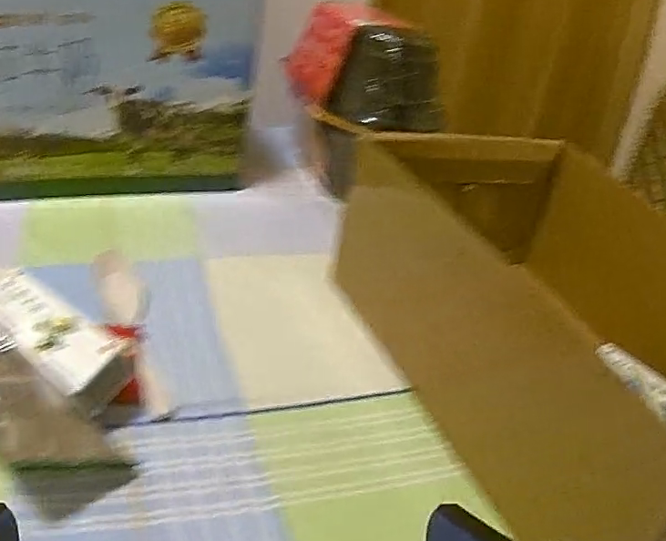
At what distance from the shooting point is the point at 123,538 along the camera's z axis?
30.6 cm

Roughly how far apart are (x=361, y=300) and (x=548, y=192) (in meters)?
0.21

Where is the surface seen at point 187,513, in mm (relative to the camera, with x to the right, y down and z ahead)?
(-73, 124, 329)

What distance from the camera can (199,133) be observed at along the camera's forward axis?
0.59 metres

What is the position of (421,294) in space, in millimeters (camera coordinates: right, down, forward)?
(56, 14, 426)

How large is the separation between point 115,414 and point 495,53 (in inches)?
27.89

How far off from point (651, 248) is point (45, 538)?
46.4cm

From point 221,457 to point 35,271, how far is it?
0.731 ft

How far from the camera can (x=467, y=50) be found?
2.777ft

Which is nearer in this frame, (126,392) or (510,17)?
(126,392)

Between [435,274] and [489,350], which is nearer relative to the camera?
[489,350]

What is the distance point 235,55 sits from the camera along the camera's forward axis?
563mm

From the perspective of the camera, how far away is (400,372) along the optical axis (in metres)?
0.46

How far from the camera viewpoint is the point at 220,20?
0.54 m

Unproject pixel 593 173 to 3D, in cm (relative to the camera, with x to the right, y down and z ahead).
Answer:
(21.9, -8.4, 53.9)

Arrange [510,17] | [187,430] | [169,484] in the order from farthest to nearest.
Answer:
[510,17] > [187,430] > [169,484]

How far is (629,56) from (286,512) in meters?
0.92

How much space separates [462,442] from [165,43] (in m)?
0.39

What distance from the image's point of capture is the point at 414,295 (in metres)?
0.43

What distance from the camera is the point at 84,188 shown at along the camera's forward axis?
577 mm

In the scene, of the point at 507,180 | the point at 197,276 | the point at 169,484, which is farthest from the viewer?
the point at 507,180

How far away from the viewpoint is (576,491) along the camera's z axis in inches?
12.17
